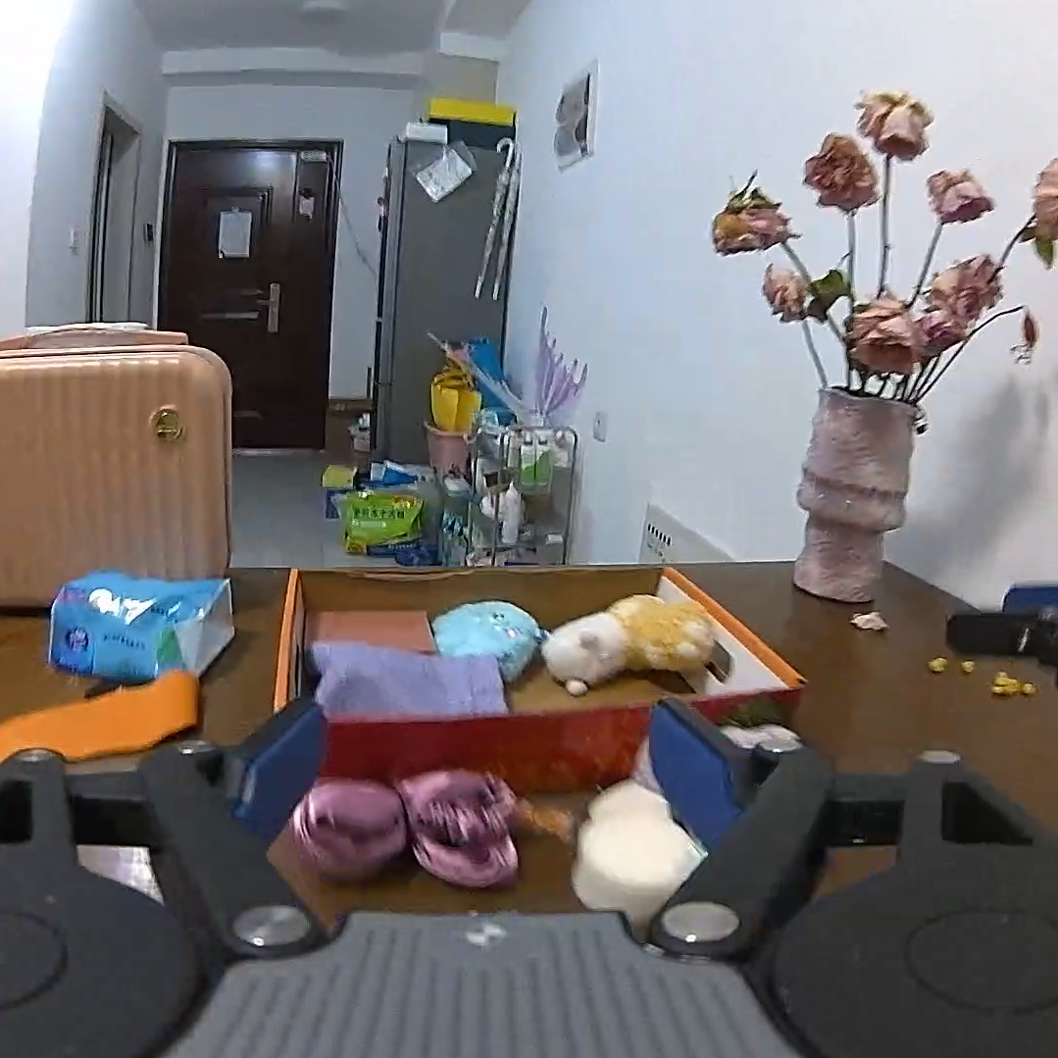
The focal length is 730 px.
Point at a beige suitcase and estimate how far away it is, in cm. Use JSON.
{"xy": [59, 464], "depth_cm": 55.1}
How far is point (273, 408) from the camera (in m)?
4.720
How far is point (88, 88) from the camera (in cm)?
249.2
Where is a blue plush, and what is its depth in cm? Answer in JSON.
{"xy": [505, 631], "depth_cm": 56.8}
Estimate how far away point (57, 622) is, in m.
0.496
